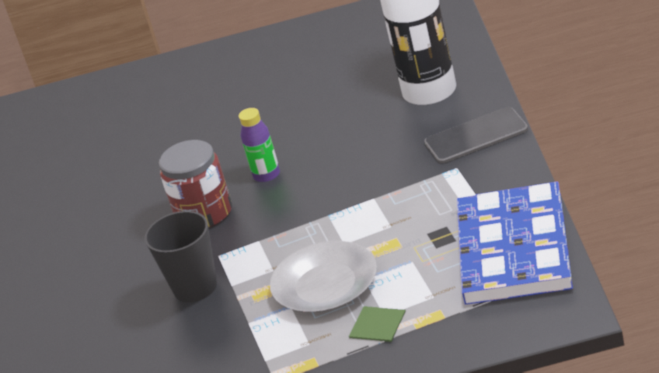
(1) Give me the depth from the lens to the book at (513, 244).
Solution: 7.9 feet.
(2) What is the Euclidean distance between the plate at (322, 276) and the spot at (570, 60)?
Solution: 6.7 feet.
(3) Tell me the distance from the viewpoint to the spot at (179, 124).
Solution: 9.5 feet.
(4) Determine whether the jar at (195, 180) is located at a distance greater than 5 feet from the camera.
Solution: Yes.
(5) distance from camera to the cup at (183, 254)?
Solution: 8.0 feet.
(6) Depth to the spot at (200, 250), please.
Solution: 8.0 feet.
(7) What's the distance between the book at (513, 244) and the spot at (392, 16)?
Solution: 1.5 feet.
